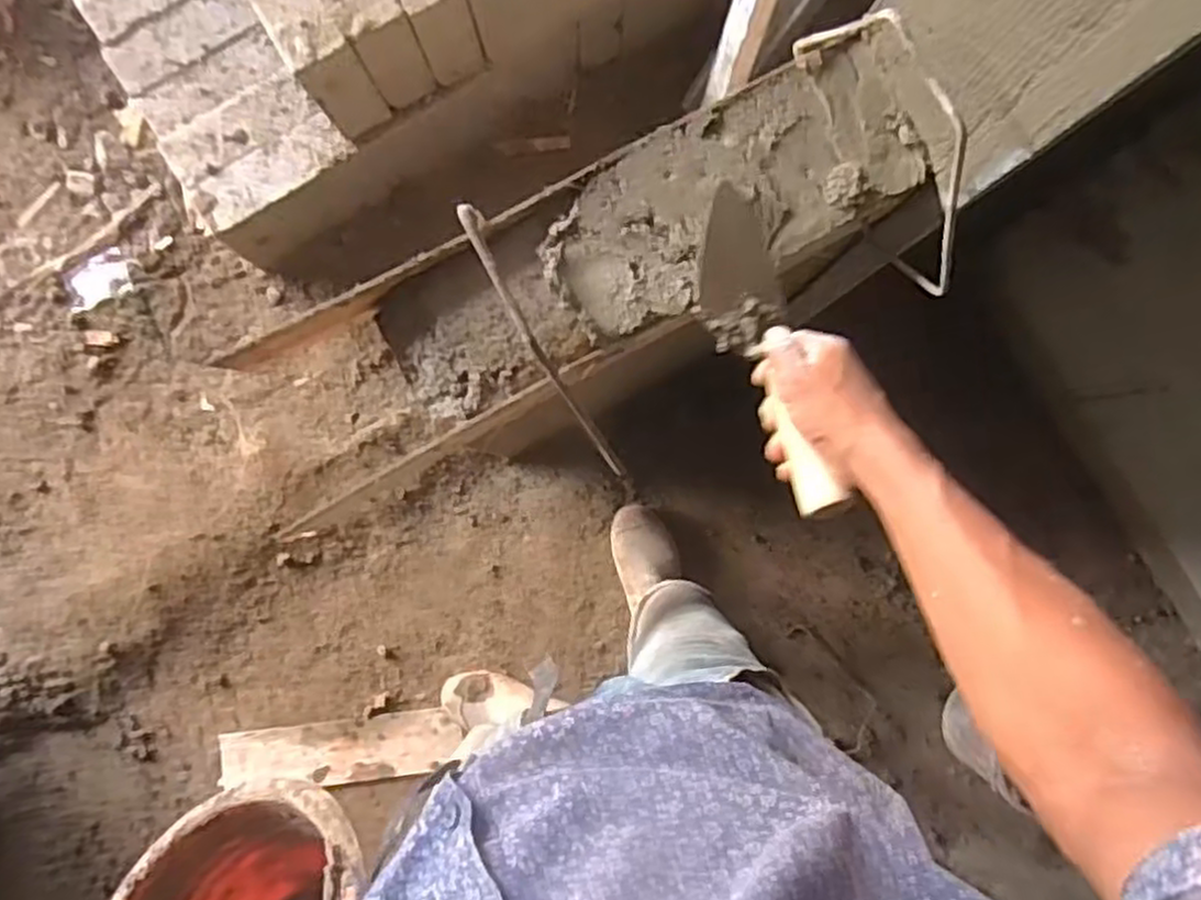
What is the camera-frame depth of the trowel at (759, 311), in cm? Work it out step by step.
Edge pixels: (717, 188), (821, 516)
Actual size across the view ≈ 26.8 cm
Size in pixels = √((821 - 717)² + (516 - 188)²) = 344 px
Focal length ≈ 820 px
Distance = focal length · actual size / size in pixels = 820 · 26.8 / 344 = 63.9 cm
